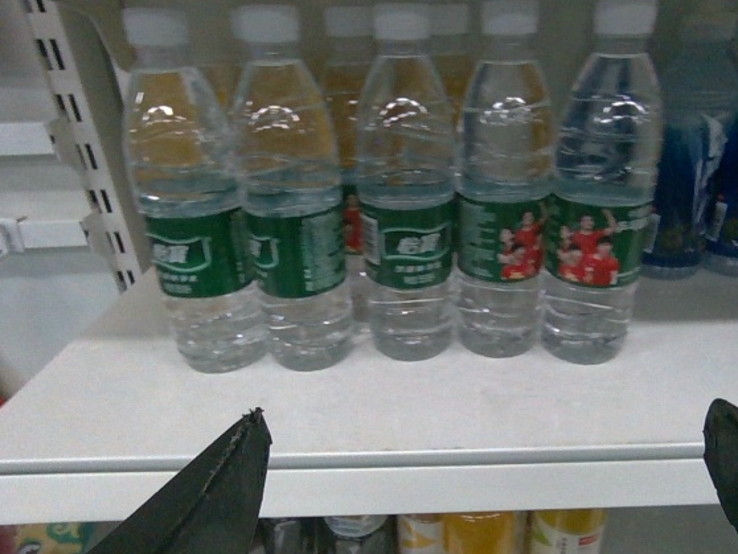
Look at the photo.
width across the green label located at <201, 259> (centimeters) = 6
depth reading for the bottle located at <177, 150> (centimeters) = 30
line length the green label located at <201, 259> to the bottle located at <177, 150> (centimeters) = 7
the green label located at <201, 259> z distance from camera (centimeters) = 33
